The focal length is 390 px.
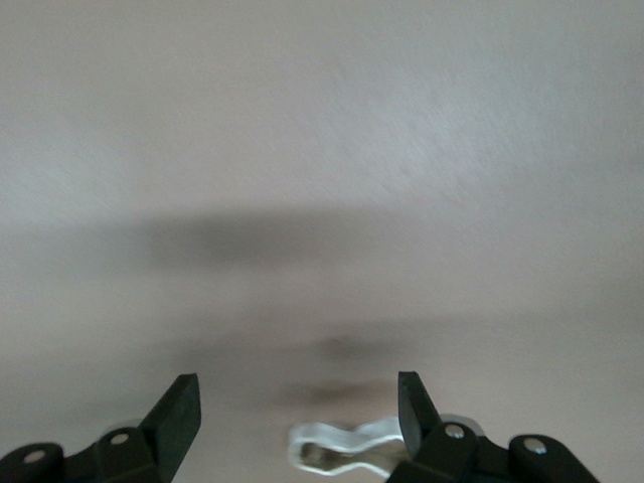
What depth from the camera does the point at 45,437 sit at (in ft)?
0.746

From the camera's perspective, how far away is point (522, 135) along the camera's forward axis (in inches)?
7.67

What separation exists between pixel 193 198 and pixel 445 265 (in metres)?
0.137

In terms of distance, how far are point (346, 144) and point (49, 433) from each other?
239mm

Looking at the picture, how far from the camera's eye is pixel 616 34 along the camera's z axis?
7.36 inches

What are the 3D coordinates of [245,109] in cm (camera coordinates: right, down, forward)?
(-4.0, -6.8, 19.7)

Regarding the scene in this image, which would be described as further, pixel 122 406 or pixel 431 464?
pixel 122 406

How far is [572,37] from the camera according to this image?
0.616 ft

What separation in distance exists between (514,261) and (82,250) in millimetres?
232

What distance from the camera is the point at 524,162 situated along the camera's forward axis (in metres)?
0.197

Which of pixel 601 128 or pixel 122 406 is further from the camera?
pixel 122 406

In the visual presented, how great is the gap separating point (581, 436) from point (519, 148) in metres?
0.164

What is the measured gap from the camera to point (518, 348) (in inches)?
8.31

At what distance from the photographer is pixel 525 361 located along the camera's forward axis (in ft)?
0.695

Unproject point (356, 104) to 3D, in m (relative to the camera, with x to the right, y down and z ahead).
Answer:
(0.016, -0.070, 0.195)

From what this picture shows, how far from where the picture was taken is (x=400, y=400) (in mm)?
146

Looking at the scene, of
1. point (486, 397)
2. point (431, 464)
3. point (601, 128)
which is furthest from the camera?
point (486, 397)
